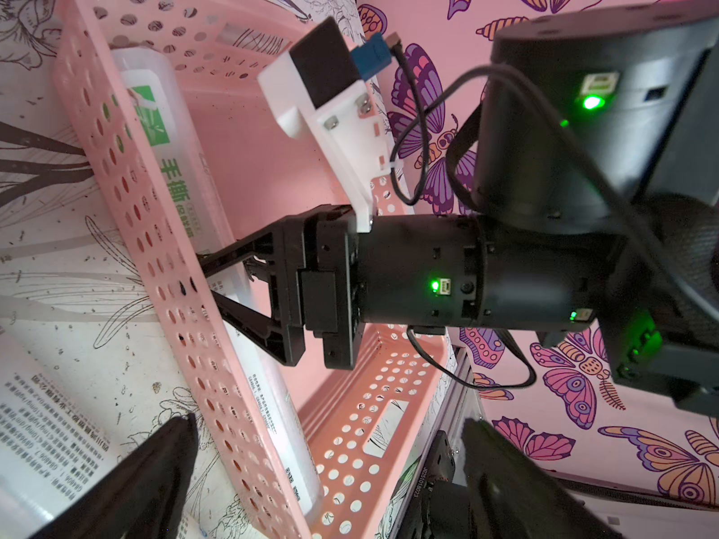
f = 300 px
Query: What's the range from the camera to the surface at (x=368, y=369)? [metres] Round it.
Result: Around 0.36 metres.
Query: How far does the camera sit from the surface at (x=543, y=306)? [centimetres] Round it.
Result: Around 14 centimetres.
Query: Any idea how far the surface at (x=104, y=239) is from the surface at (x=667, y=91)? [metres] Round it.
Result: Around 0.25 metres.
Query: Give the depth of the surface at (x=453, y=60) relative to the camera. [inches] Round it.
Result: Around 20 inches.
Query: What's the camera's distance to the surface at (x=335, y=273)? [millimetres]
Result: Around 129 millimetres.
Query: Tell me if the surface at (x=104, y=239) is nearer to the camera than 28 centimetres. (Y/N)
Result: Y.
